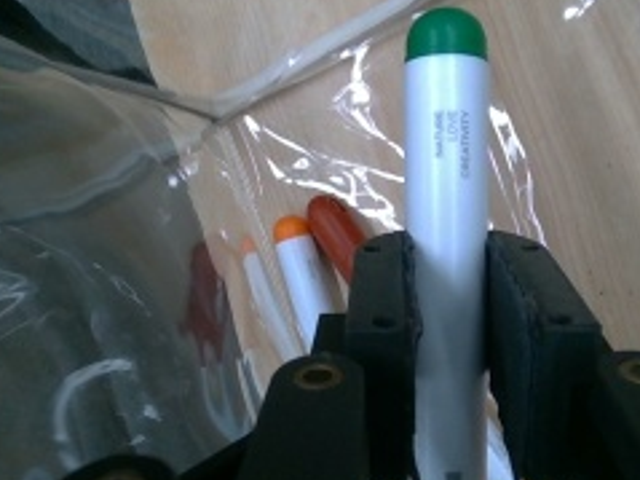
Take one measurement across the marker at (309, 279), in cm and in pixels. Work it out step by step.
Real size: about 1.6 cm
Edges: (286, 286), (327, 274)
Apparent size = sqrt((327 - 286)^2 + (286 - 274)^2) = 43 px
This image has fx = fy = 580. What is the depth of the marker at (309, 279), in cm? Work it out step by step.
Distance = focal length * real size / apparent size = 580 * 1.6 / 43 = 21.6 cm
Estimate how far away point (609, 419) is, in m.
0.07
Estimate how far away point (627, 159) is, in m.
0.21
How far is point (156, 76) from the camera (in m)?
0.25
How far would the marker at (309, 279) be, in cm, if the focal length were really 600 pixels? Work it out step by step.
Distance = focal length * real size / apparent size = 600 * 1.6 / 43 = 22.3 cm
